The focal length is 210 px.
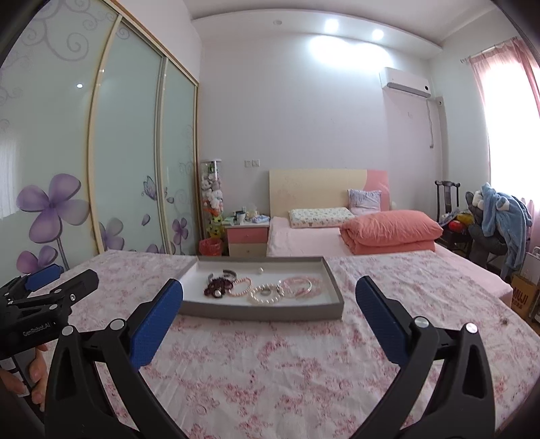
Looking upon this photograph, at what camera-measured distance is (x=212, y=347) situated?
9.77 inches

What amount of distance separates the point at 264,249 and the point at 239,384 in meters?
1.989

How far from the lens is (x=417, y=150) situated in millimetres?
2222

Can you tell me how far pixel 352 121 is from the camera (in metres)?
2.217

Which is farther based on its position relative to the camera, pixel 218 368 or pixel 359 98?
pixel 359 98

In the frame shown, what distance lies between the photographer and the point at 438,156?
2205 mm

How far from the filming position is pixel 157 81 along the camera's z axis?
4.394ft

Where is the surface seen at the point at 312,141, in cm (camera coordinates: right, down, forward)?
(49.6, -91.0, 229.7)

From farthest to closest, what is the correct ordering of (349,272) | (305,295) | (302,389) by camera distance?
1. (349,272)
2. (305,295)
3. (302,389)

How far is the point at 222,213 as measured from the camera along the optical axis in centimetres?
245.3

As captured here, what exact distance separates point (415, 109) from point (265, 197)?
250.7 centimetres

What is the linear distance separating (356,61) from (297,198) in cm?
208.5

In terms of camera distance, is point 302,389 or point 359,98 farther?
point 359,98

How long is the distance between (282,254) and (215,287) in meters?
1.023

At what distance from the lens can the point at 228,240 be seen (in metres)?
2.190

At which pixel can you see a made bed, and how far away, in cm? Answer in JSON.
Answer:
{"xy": [303, 236], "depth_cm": 173.3}

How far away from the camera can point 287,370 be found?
0.208 metres

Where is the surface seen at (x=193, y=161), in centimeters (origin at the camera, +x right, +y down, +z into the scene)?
(-90.0, -68.1, 229.9)
